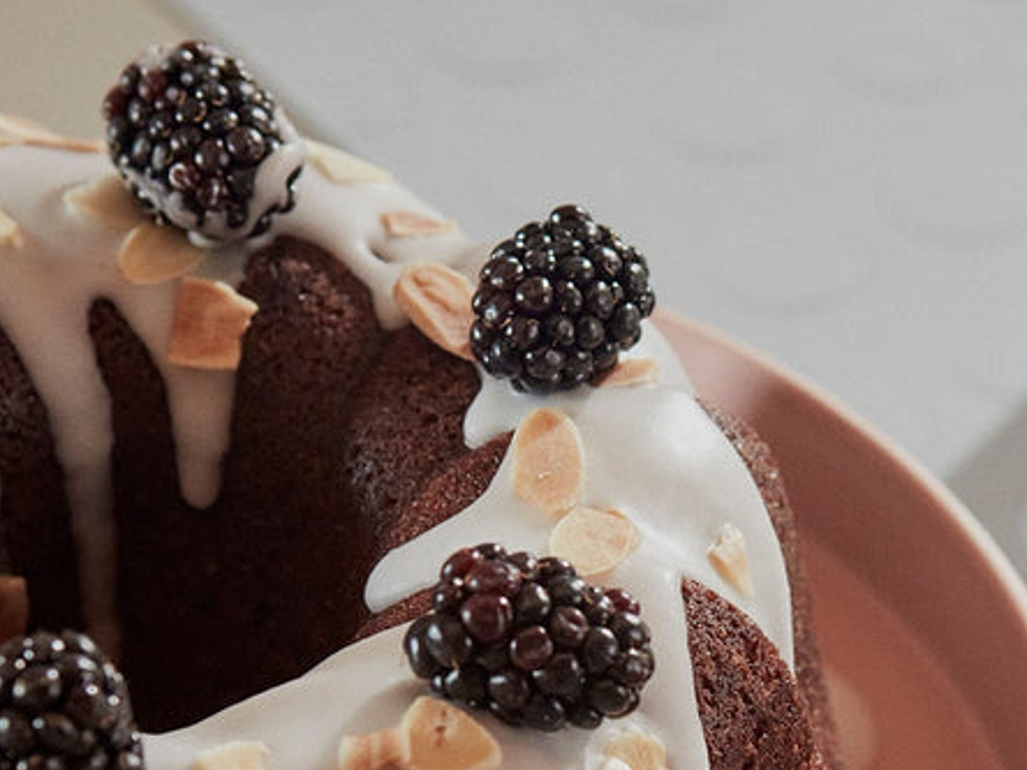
The blackberry located at (x=528, y=641) — how wide is it in reality?
Answer:
19mm
What's the physical length of the blackberry located at (x=528, y=641)?
Answer:
26mm
